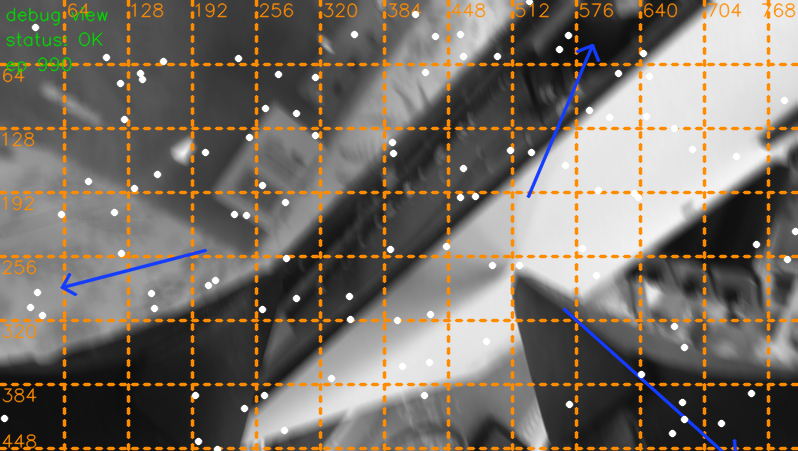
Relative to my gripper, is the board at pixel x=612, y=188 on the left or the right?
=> That's right.
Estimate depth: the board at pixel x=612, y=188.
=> 129 mm, roughly.
